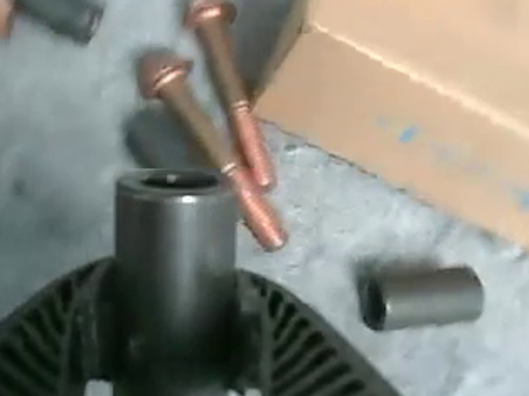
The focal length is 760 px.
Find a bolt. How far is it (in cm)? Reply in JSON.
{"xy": [162, 73], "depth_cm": 24.6}
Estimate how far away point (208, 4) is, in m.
0.265
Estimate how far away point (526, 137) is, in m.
0.218
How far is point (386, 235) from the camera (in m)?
0.252
